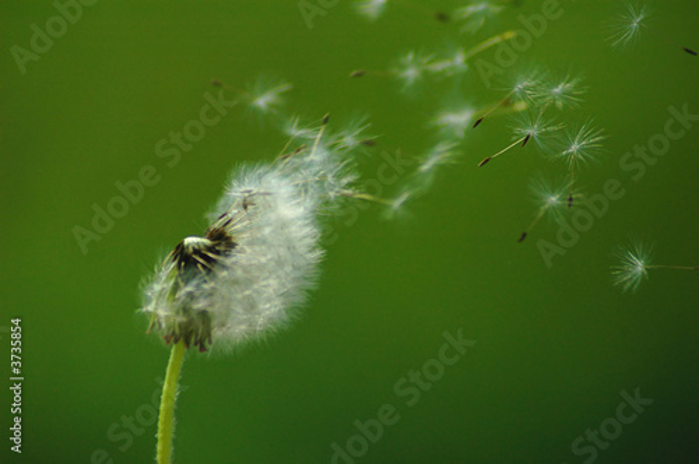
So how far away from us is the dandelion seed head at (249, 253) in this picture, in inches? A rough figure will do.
5 inches
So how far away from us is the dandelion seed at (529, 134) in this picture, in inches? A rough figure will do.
5 inches
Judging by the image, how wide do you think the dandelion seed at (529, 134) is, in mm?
6 millimeters
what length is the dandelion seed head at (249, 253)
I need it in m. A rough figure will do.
0.04 meters
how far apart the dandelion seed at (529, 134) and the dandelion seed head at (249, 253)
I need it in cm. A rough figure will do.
5 centimeters
